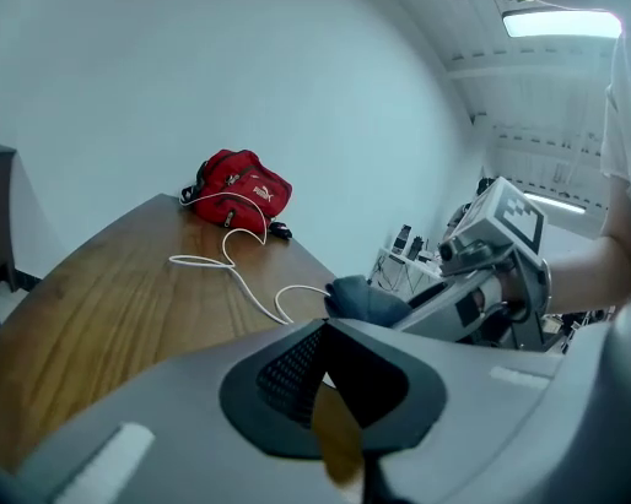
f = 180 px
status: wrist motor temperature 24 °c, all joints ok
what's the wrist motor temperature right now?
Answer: 24 °c
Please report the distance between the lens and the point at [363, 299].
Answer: about 13.8 centimetres
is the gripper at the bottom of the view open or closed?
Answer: it's hard to tell from this angle, since the fingertips aren't clearly visible.
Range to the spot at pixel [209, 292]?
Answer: about 27.9 centimetres
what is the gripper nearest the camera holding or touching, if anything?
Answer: i can't see it clearly holding anything, though the area between its fingers is blurry.
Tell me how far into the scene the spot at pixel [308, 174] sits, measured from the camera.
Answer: about 96.4 centimetres
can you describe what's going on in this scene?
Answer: a red puma bag sits on a wooden table against a pale wall, with a white cord looping across the tabletop. on the right, someone's arm is by another gripper device with a black and white marker on it. the camera's own gripper fills the bottom of the view, and there are cluttered furnishings and ceiling lights in the background.
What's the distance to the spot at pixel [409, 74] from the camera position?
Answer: about 97.6 centimetres
